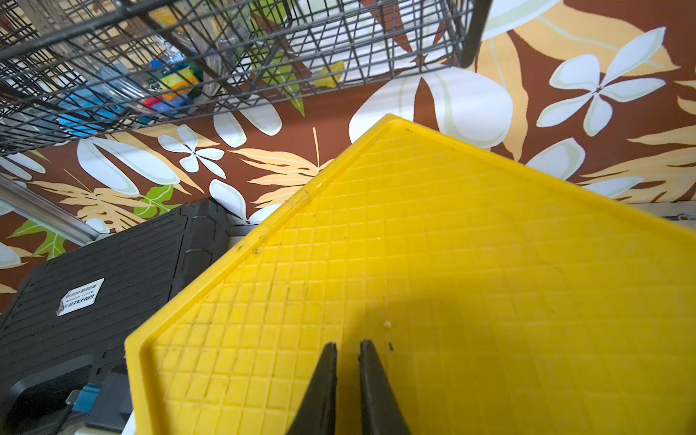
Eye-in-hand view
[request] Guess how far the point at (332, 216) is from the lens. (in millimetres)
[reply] Approx. 146mm
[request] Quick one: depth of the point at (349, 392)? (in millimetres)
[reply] Approx. 93mm
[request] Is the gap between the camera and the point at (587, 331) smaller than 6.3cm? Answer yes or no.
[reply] No
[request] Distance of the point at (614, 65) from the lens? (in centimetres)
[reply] Approx. 22.5cm
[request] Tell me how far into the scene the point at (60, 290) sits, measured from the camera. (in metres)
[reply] Approx. 0.393m
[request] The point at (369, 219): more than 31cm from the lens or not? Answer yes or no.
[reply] No
